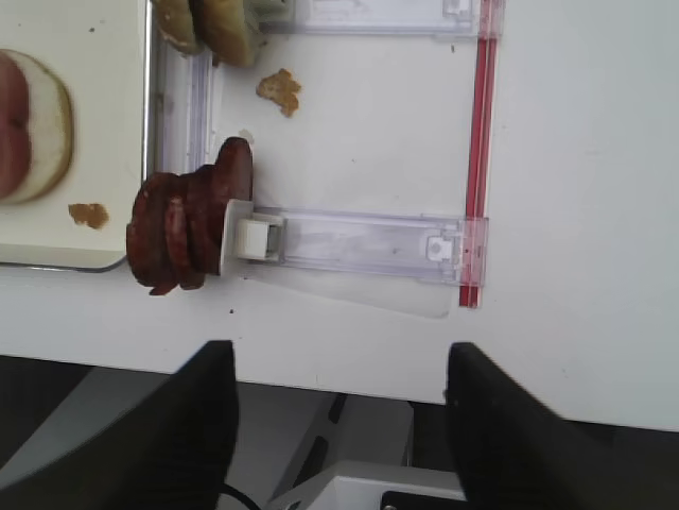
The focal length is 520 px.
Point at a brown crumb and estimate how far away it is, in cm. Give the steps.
Position in the image: (277, 87)
Edge pixels: (266, 77), (298, 102)
Apparent size = sqrt((298 - 266)**2 + (102 - 77)**2) = 41 px
True size ~ 2.3 cm
Distance from the camera = focal length * true size / apparent size = 520 * 2.3 / 41 = 29.2 cm
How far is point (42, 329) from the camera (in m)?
0.328
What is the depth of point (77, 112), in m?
0.315
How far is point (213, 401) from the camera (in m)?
0.102
